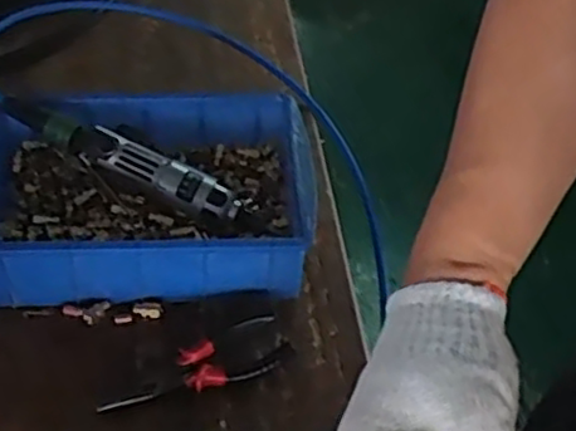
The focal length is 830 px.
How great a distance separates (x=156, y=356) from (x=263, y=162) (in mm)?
231

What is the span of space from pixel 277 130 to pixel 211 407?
0.290 meters

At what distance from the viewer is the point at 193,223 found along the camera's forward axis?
0.746m

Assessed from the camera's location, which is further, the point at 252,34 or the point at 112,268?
the point at 252,34

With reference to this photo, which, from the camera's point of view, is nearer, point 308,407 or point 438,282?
point 438,282

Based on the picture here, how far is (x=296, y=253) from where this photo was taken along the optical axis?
0.679m

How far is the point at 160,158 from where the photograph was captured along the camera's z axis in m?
0.738

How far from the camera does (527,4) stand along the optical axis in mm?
414

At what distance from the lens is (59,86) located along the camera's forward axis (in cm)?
92.9

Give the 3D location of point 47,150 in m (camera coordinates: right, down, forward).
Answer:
(-0.226, -0.061, 0.775)

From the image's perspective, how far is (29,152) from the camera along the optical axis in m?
0.779

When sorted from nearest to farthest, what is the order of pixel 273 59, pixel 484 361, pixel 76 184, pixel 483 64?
pixel 484 361
pixel 483 64
pixel 76 184
pixel 273 59

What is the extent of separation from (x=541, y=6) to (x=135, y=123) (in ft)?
1.548

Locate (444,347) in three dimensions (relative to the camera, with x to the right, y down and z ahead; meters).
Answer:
(0.070, 0.059, 0.373)

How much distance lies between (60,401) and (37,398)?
0.062ft

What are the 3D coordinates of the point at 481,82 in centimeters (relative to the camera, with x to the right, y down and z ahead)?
(9.8, -6.8, 42.3)

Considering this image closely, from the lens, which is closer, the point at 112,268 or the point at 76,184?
the point at 112,268

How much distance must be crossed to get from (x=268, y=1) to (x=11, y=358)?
24.17 inches

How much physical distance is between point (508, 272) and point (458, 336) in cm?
5.5

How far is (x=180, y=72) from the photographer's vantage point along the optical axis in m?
0.964

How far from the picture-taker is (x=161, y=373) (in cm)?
65.7

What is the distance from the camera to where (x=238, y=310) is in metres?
0.712

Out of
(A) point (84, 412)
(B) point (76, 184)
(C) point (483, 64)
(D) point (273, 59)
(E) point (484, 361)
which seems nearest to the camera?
(E) point (484, 361)
